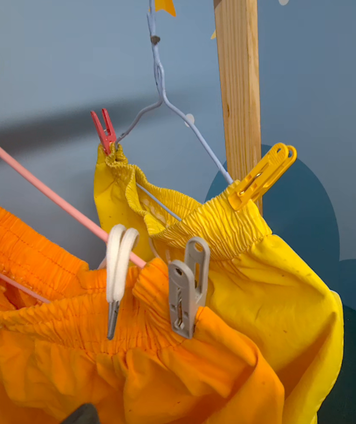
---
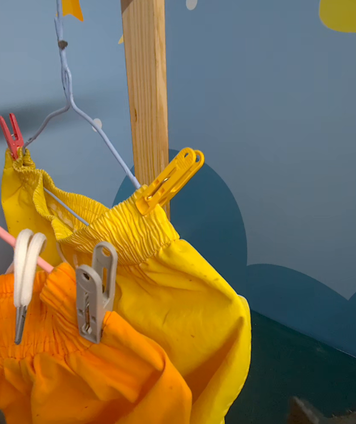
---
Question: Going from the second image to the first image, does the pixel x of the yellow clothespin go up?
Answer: yes

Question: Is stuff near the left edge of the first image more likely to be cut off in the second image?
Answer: yes

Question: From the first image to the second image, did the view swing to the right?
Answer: yes

